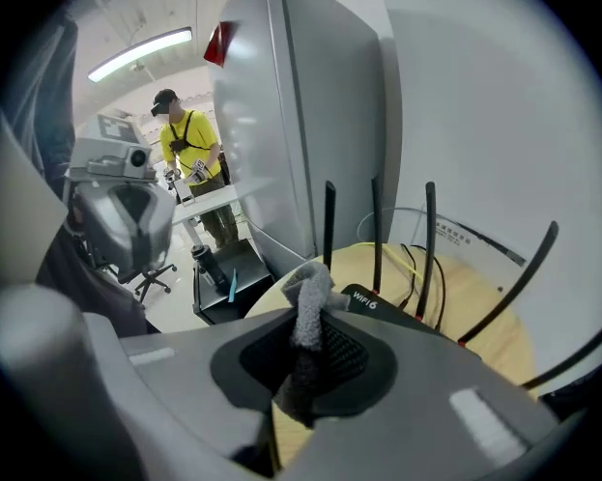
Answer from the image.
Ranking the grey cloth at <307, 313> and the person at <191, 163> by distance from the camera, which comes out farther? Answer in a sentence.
For the grey cloth at <307, 313> versus the person at <191, 163>, the deeper object is the person.

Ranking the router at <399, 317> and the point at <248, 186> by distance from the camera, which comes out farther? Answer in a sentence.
For the router at <399, 317> versus the point at <248, 186>, the deeper object is the point at <248, 186>.

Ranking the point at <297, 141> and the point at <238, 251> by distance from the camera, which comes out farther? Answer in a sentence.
For the point at <297, 141> versus the point at <238, 251>, the deeper object is the point at <238, 251>.

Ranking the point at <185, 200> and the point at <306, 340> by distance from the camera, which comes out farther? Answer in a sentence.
For the point at <185, 200> versus the point at <306, 340>, the deeper object is the point at <185, 200>.

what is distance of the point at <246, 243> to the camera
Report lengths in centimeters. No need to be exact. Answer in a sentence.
From where the picture was taken, the point at <246, 243> is about 90 centimeters away.

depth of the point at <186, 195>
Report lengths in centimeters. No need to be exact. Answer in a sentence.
The point at <186, 195> sits 91 centimeters from the camera.

